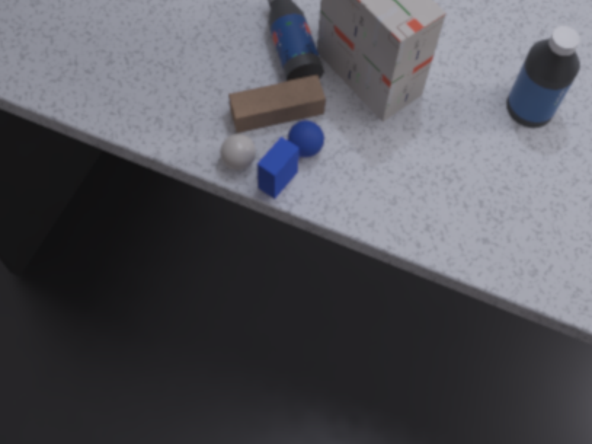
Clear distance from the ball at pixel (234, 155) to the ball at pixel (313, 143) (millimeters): 36
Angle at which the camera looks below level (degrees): 66
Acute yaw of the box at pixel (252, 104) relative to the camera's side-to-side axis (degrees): 16
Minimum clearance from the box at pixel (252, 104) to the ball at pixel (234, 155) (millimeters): 15
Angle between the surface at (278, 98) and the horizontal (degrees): 0
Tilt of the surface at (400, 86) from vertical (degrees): 0
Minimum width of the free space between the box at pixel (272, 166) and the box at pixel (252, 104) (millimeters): 48
